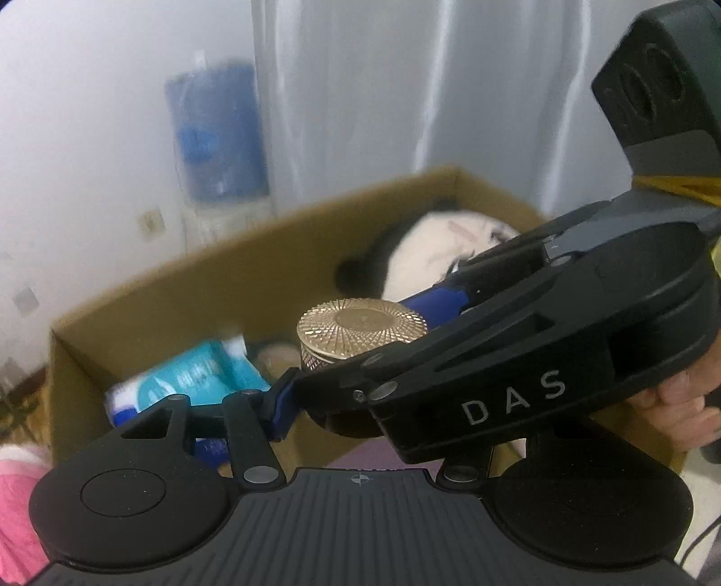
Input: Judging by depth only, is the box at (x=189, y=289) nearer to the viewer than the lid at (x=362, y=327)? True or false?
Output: false
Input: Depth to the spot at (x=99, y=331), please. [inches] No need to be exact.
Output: ~6 inches
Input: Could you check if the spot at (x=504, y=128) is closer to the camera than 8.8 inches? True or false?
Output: false
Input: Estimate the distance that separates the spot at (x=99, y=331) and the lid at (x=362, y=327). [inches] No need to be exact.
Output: ~7 inches
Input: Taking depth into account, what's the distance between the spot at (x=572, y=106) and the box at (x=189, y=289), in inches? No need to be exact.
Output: ~16 inches
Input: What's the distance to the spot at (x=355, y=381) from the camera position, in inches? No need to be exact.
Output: ~4 inches
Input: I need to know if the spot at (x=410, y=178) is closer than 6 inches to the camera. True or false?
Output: false
